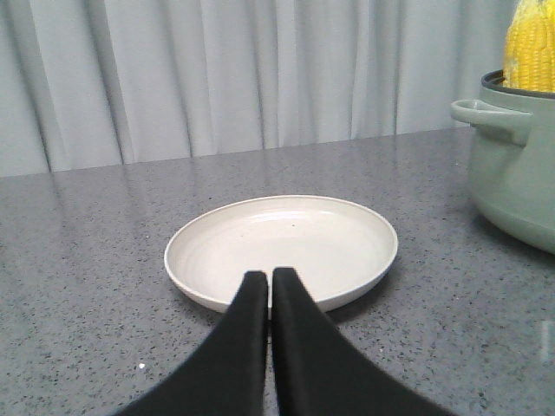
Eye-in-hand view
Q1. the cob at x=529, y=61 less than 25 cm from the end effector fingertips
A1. no

